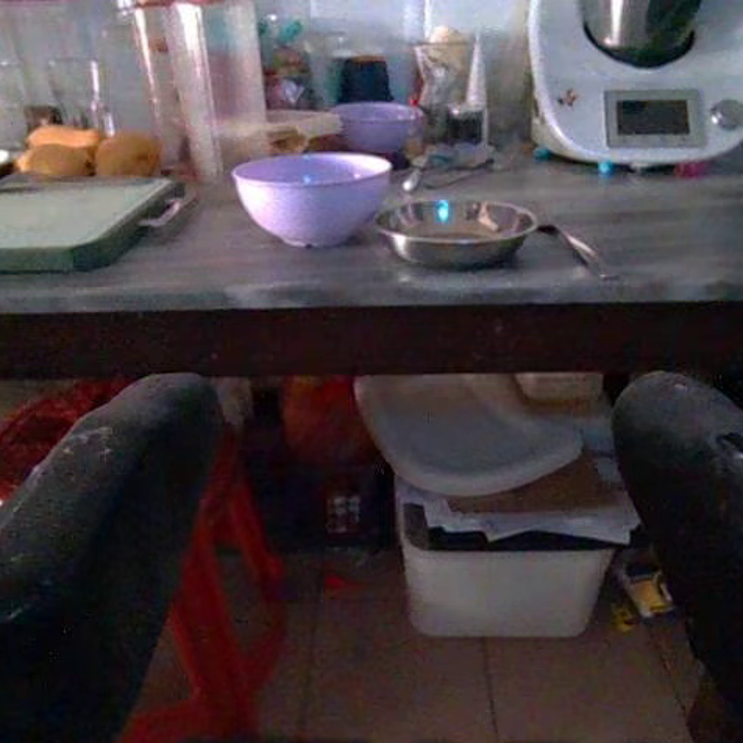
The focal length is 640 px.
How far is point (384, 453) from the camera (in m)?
0.982
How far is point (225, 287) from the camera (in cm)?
48.0
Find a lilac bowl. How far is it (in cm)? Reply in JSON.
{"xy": [312, 194], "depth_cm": 49.8}
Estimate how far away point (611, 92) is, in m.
0.791
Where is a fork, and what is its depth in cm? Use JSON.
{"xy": [578, 247], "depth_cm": 52.2}
